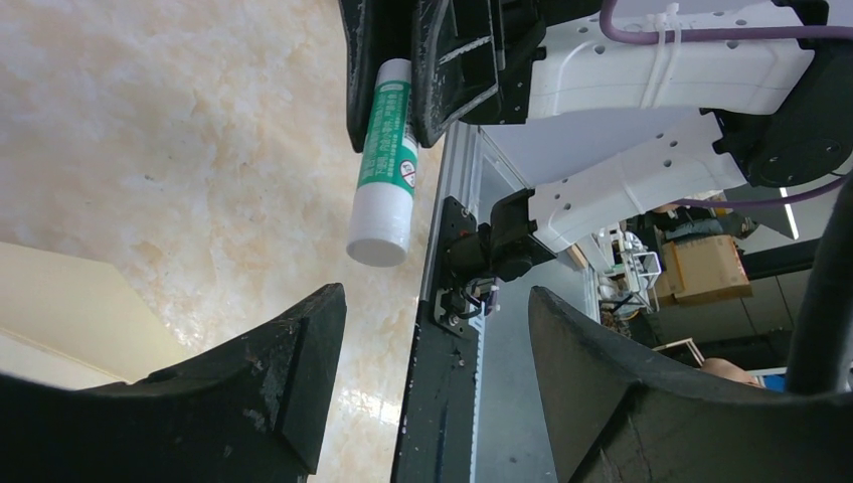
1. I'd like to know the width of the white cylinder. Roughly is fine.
2 cm.
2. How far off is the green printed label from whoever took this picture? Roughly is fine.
14 cm.
